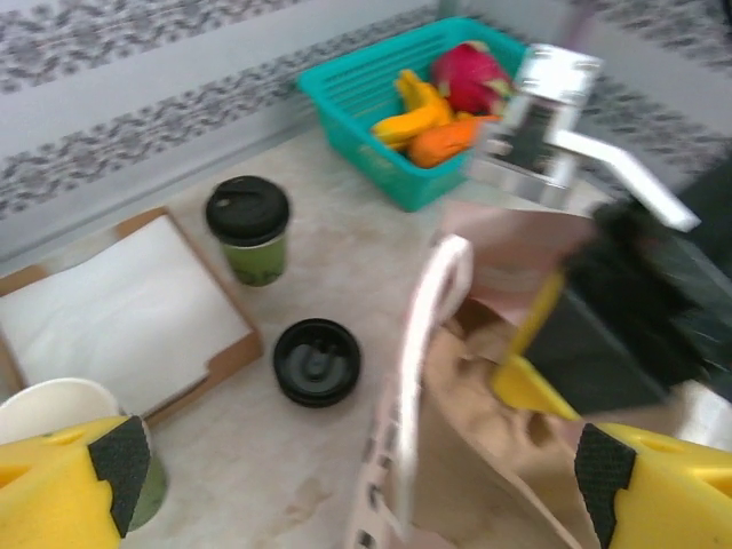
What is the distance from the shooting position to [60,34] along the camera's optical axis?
1.486 ft

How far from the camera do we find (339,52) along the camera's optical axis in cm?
71.2

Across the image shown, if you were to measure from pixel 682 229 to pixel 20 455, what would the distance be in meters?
0.19

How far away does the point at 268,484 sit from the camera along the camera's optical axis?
1.346 ft

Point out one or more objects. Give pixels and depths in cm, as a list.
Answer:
- cup (249,228): 43.3 cm
- loose black plastic lid (317,361): 46.3 cm

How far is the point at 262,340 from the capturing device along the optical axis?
495 millimetres

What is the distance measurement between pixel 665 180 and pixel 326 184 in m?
0.51

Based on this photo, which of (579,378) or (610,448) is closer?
(610,448)

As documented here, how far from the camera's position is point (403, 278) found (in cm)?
55.5

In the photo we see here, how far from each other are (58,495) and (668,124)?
0.78 m

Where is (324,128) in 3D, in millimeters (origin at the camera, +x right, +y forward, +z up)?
(-50, 659, 219)

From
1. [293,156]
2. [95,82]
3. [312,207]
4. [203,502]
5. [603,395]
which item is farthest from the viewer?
[293,156]

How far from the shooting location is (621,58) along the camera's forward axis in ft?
2.08

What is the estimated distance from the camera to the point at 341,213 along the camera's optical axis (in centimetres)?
61.4

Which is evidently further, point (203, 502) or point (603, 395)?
point (203, 502)

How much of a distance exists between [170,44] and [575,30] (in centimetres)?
56.8

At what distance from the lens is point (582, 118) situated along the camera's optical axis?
2.364 ft

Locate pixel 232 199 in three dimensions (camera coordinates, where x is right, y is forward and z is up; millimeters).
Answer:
(-127, 453, 79)
